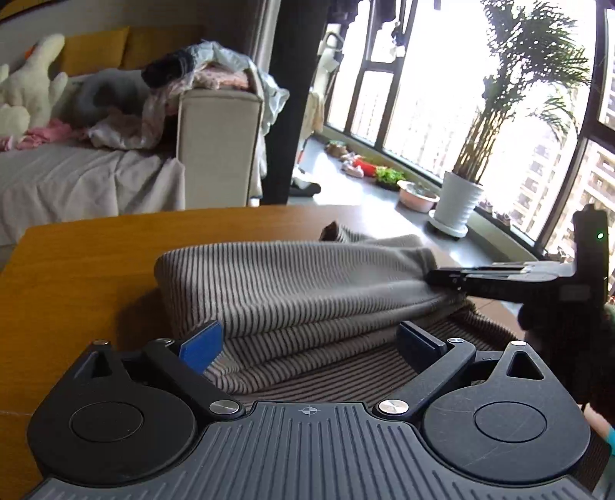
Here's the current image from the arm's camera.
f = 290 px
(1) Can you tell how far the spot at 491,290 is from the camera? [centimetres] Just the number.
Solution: 20.3
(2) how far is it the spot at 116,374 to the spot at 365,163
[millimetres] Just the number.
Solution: 2832
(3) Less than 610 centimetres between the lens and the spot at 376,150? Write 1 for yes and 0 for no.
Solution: 1
